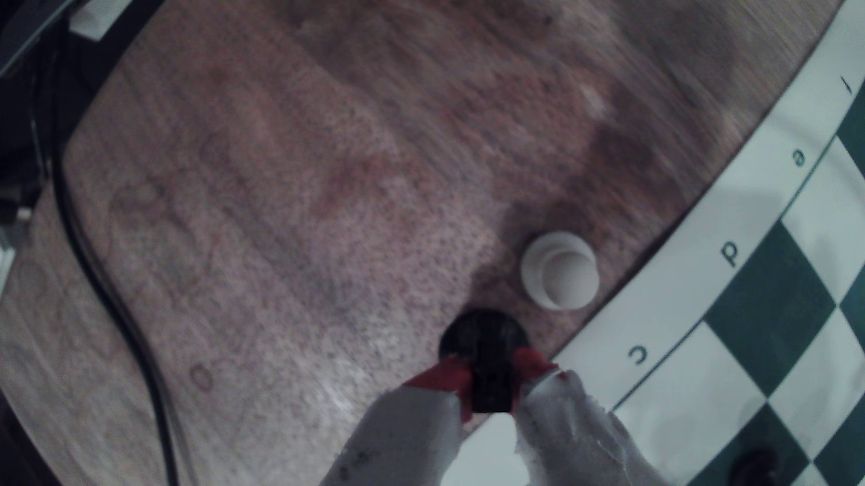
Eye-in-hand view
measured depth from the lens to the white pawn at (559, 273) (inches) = 5.0
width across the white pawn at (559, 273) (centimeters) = 1.9
